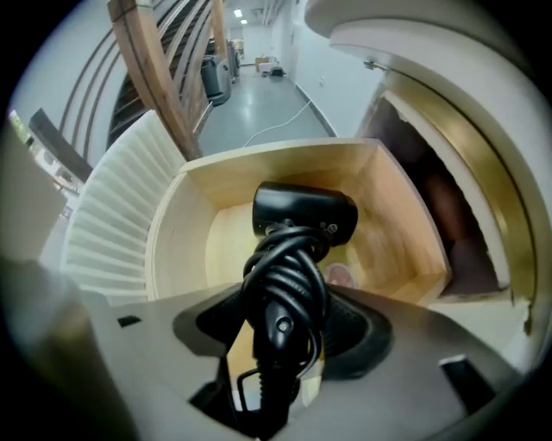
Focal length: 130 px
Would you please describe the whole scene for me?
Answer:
A gripper is positioned over an open container made of light wood, and a black appliance with a coiled cord is in view in front of it. A white ribbed object is on the left, and a pale, curved structure with a brass-coloured edge is on the right. Beyond them is a corridor with a grey floor, white walls and a staircase on the left.
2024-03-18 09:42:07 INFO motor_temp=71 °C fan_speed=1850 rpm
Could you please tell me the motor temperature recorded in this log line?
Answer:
The recorded motor temperature is 71 °C.
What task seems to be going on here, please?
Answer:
Apparently placing or retrieving a black corded device
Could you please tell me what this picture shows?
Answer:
A fisheye view from a gripper shows an open, light wooden drawer or box with a black device and its coiled black cord, with a hallway in the background.
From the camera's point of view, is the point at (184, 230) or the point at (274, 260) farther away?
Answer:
the point at (184, 230)
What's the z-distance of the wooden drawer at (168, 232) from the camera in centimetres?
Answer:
11.8 cm
